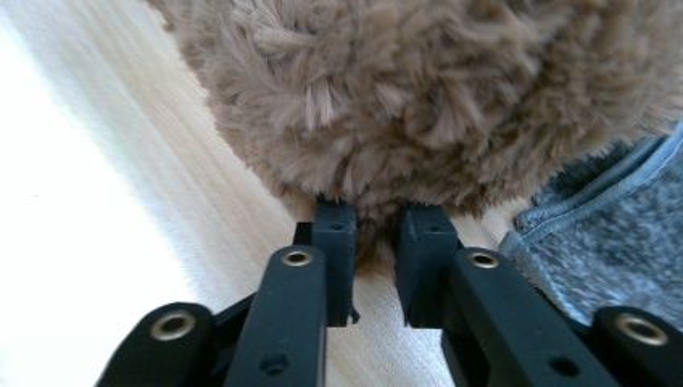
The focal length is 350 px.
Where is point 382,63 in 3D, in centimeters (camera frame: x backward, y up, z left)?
(-7.0, 2.6, -0.8)

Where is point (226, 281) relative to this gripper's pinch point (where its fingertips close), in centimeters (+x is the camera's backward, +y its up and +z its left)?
(-1.0, -2.4, 4.9)

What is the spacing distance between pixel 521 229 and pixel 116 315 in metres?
0.149

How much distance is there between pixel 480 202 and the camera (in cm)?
9.0

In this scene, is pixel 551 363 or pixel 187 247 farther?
pixel 187 247

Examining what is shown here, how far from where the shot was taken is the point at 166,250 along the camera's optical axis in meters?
0.125

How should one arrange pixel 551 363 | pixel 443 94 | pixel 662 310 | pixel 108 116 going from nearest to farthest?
pixel 551 363
pixel 443 94
pixel 662 310
pixel 108 116

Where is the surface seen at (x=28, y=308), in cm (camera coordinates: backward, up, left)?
(-11.1, -3.7, 10.0)

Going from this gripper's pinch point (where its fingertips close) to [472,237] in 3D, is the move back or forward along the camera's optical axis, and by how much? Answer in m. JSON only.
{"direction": "forward", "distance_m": 0.022}

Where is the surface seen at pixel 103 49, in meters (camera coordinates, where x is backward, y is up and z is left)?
(-0.171, 0.071, 0.117)

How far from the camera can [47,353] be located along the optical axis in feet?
0.346

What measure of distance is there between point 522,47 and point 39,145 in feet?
0.571

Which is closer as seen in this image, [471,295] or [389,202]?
[471,295]

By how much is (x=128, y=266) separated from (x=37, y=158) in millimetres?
63

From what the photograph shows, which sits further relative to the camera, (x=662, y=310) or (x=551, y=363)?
(x=662, y=310)

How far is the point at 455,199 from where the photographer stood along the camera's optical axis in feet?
0.287

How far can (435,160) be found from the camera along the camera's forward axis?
0.261 feet

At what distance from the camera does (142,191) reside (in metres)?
0.136

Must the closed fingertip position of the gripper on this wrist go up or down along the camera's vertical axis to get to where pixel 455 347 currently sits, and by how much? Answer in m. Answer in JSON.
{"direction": "down", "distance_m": 0.025}

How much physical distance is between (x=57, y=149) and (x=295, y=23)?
12.6cm

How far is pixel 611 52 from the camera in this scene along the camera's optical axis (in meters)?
0.065

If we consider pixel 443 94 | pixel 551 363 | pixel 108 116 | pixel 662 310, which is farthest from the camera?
pixel 108 116

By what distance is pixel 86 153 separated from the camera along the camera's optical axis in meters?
0.142

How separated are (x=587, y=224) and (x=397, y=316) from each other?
0.077 metres

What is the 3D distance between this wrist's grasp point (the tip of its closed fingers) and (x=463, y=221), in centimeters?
4.9

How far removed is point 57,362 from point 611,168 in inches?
7.70

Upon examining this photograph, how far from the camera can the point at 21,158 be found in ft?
0.451
